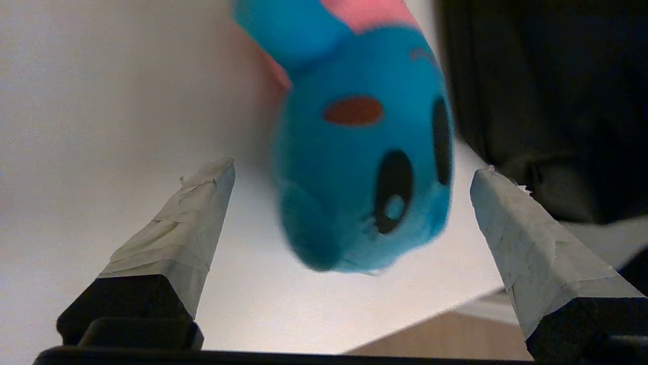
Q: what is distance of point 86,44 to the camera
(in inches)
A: Approx. 5.7 in
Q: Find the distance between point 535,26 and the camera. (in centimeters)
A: Approx. 25.7 cm
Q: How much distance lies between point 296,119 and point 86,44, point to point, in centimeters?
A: Approx. 10.4 cm
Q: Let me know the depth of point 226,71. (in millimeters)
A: Approx. 184 mm
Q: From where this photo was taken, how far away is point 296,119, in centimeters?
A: Approx. 12.5 cm
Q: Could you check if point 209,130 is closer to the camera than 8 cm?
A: Nope
